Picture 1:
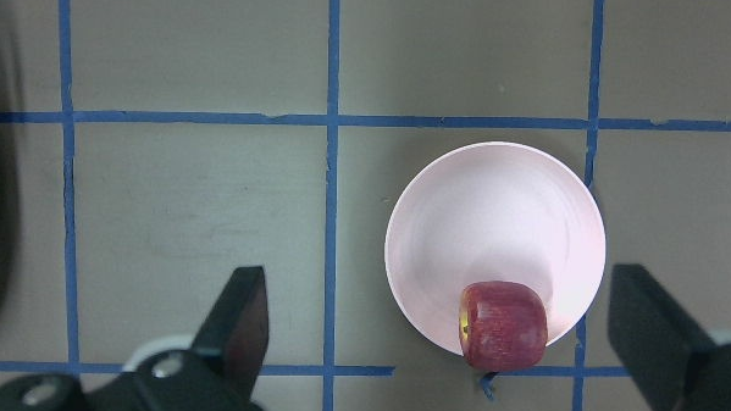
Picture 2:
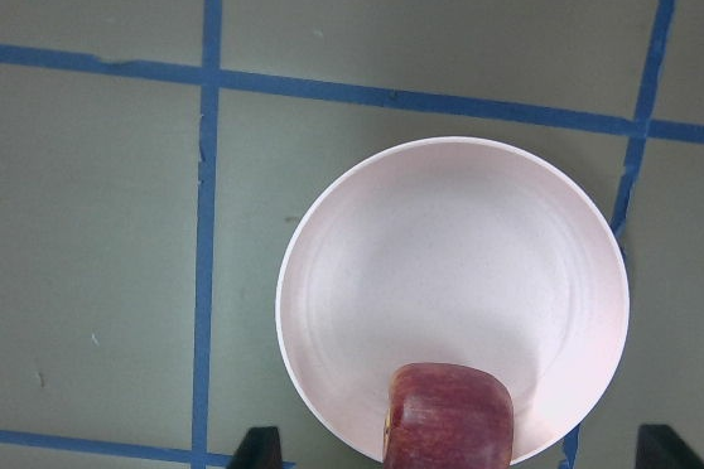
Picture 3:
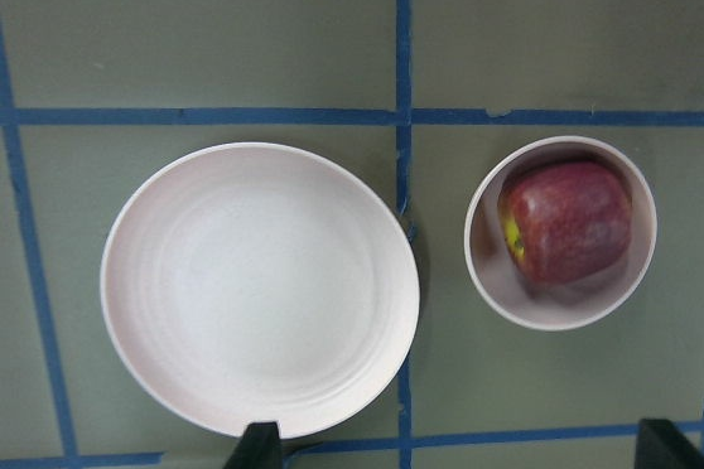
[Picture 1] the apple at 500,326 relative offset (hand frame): Right by 2.7in, down by 6.7in and forward by 10.8in
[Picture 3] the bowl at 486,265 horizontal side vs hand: Right
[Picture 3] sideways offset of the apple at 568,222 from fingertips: Right by 2.9in
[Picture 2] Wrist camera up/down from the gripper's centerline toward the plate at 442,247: Up
